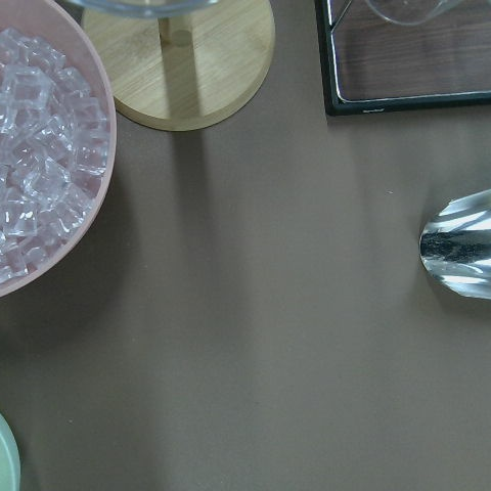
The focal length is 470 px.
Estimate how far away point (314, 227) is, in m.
0.37
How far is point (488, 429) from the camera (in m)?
0.36
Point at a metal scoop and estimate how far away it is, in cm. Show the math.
Pixel: (470, 256)
Endpoints: (467, 195), (467, 296)
Apparent span = 296 - 195 = 101 px
True span ≈ 7.5 cm
Depth = focal length * true span / apparent span = 470 * 7.5 / 101 = 34.9 cm
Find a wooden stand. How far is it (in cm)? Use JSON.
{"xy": [178, 61], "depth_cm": 36.4}
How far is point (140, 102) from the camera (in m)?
0.36
